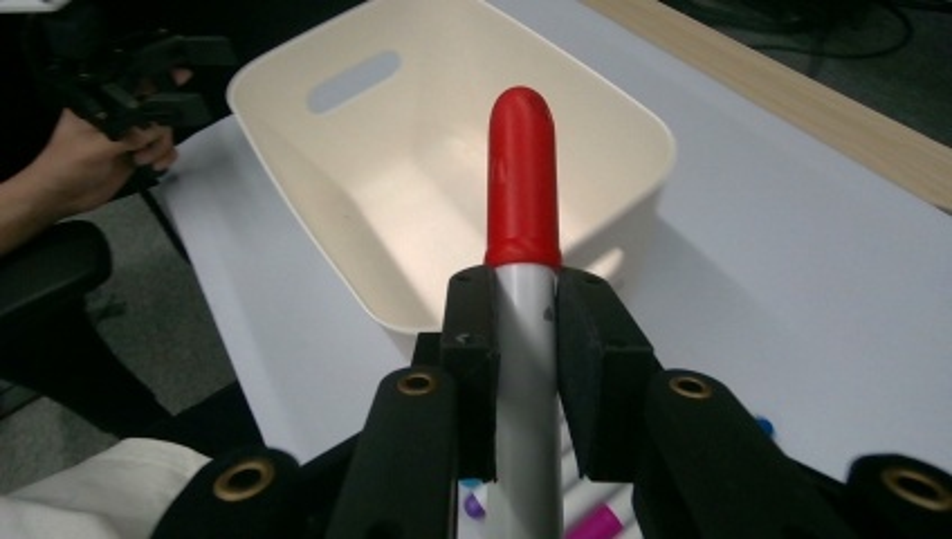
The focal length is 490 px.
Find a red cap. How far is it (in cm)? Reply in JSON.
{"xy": [524, 201], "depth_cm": 11.7}
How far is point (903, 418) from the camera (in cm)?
29.5
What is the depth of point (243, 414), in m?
0.480
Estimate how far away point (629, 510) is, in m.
0.279
